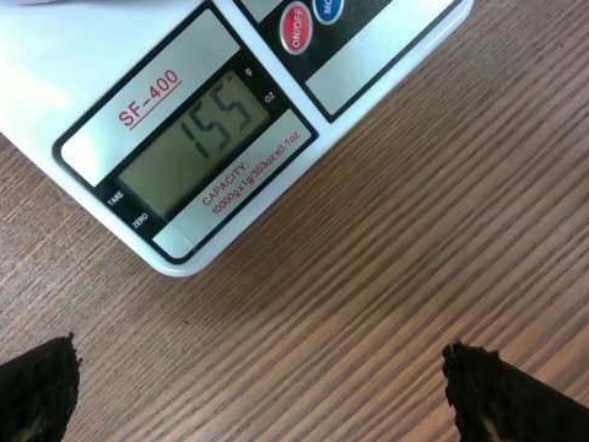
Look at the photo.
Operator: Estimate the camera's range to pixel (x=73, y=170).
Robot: Approximately 120 mm.
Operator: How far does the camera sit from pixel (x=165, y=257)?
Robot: Approximately 134 mm.
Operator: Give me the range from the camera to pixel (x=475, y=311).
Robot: Approximately 183 mm.
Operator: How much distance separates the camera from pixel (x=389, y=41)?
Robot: Approximately 138 mm.
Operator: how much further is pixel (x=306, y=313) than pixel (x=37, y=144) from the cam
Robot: Approximately 52 mm.
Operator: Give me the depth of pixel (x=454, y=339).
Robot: Approximately 184 mm.
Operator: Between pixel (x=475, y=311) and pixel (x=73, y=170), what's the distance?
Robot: Approximately 173 mm.
